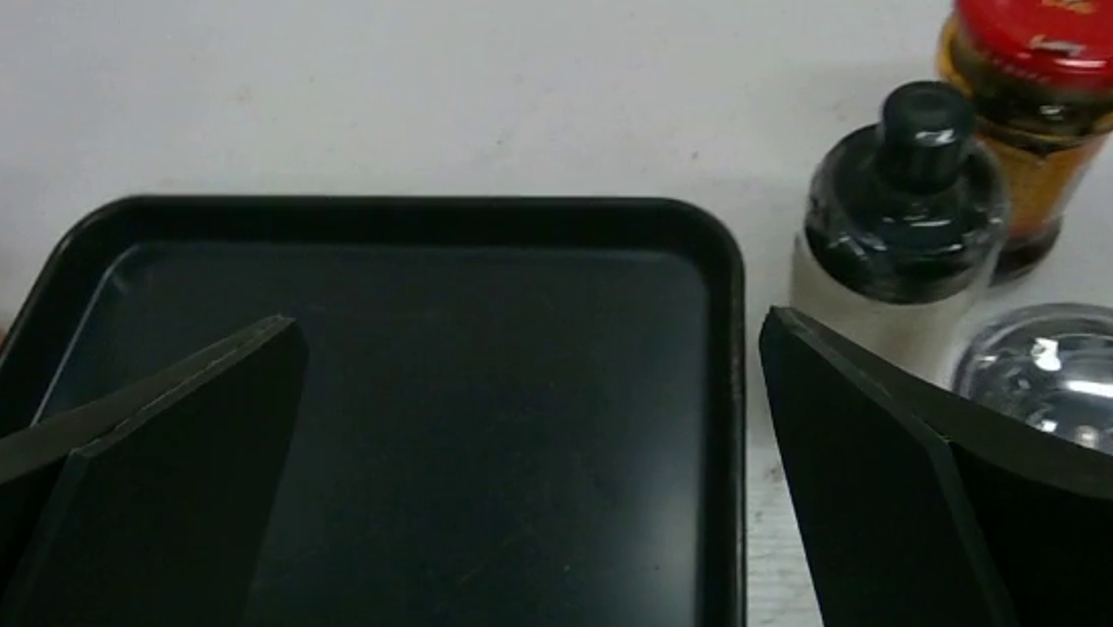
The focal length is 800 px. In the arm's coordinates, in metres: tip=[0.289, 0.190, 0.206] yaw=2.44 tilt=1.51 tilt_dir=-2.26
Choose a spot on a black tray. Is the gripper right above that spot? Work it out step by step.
Black tray: at (505, 526)
Spot straight below the gripper: (636, 574)
Gap right in the picture ≈ -0.049 m
Gap up in the picture ≈ 0.020 m
Picture right, in the arm's axes = (cos(yaw), sin(yaw)) = (cos(2.44), sin(2.44)) = (-0.764, 0.645)
Picture up, in the arm's axes = (-sin(yaw), cos(yaw)) = (-0.645, -0.764)
Move = gap right × picture right + gap up × picture up = -0.049 × (-0.764, 0.645) + 0.020 × (-0.645, -0.764) = (0.025, -0.047) m
Goal = tip + move = (0.289, 0.190) + (0.025, -0.047) = (0.314, 0.143) m
Length of the move = √(0.025² + (-0.047)²) = 0.053 m
Lined up (within 0.02 m)? 0.053 ≥ 0.02, so no
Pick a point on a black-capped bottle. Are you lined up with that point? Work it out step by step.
Black-capped bottle: at (908, 210)
Spot straight below the gripper: (636, 574)
Gap right in the picture ≈ 0.097 m
Gap up in the picture ≈ 0.069 m
Picture right, in the arm's axes = (cos(yaw), sin(yaw)) = (cos(2.44), sin(2.44)) = (-0.764, 0.645)
Picture up, in the arm's axes = (-sin(yaw), cos(yaw)) = (-0.645, -0.764)
Move = gap right × picture right + gap up × picture up = 0.097 × (-0.764, 0.645) + 0.069 × (-0.645, -0.764) = (-0.119, 0.010) m
Goal = tip + move = (0.289, 0.190) + (-0.119, 0.010) = (0.170, 0.200) m
Length of the move = √((-0.119)² + 0.010²) = 0.119 m
Lined up (within 0.02 m)? 0.119 ≥ 0.02, so no
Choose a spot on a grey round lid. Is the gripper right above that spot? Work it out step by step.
Grey round lid: at (1097, 377)
Spot straight below the gripper: (636, 574)
Gap right in the picture ≈ 0.121 m
Gap up in the picture ≈ 0.007 m
Picture right, in the arm's axes = (cos(yaw), sin(yaw)) = (cos(2.44), sin(2.44)) = (-0.764, 0.645)
Picture up, in the arm's axes = (-sin(yaw), cos(yaw)) = (-0.645, -0.764)
Move = gap right × picture right + gap up × picture up = 0.121 × (-0.764, 0.645) + 0.007 × (-0.645, -0.764) = (-0.097, 0.073) m
Goal = tip + move = (0.289, 0.190) + (-0.097, 0.073) = (0.192, 0.263) m
Length of the move = √((-0.097)² + 0.073²) = 0.121 m
Lined up (within 0.02 m)? 0.121 ≥ 0.02, so no
